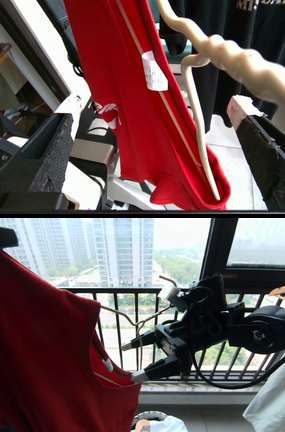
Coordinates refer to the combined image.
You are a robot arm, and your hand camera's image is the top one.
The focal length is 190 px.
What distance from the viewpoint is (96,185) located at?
1.359ft

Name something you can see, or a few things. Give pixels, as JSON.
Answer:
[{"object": "black printed T-shirt", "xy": [245, 35]}, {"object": "collar", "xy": [223, 180]}]

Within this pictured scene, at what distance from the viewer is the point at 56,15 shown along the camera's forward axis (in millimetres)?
478

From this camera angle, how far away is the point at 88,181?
1.273 ft

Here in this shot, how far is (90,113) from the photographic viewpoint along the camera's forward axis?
606 mm

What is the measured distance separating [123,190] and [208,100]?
0.594 metres

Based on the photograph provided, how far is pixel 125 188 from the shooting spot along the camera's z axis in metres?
0.911

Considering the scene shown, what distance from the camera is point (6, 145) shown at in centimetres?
24.1

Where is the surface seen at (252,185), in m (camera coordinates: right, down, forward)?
(0.616, 0.442, 1.078)

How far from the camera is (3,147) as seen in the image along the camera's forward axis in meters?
0.237

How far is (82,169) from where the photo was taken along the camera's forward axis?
46.8 cm

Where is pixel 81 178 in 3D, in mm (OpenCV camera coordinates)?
(-119, 138, 367)
